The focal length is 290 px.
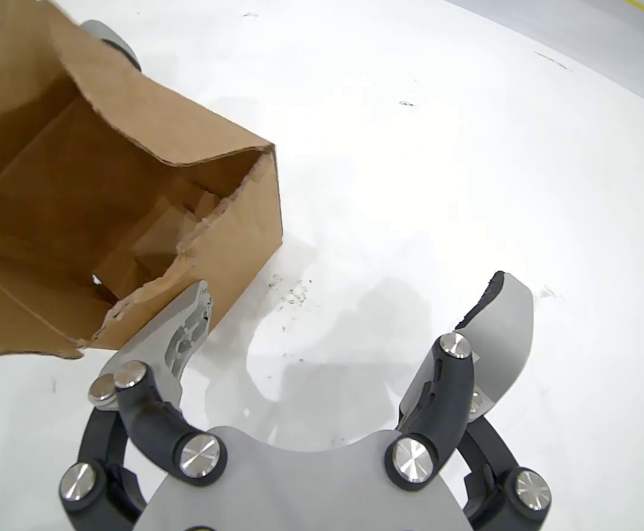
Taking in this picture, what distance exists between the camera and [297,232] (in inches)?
6.92

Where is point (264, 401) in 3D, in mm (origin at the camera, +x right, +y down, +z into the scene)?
(-30, 69, 144)

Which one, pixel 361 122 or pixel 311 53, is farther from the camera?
pixel 311 53

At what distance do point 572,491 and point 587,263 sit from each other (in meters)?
0.123

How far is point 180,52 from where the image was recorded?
233 mm

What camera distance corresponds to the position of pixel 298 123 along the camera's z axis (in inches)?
8.06

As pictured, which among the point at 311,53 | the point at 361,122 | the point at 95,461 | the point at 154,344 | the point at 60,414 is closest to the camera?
the point at 95,461

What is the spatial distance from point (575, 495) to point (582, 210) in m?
0.162

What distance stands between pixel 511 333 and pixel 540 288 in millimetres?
117

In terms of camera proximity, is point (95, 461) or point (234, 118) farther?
point (234, 118)

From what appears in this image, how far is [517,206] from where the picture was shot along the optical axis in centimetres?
18.2

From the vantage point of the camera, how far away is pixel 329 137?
0.659ft

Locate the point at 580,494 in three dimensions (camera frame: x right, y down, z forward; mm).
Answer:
(124, 110, 128)

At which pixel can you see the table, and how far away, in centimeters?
(429, 132), 20.2 centimeters

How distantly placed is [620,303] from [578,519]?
0.381 feet

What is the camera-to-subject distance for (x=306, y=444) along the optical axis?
0.137 m

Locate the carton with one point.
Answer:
(57, 150)

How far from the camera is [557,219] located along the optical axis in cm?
17.9

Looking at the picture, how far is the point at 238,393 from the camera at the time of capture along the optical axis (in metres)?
0.145
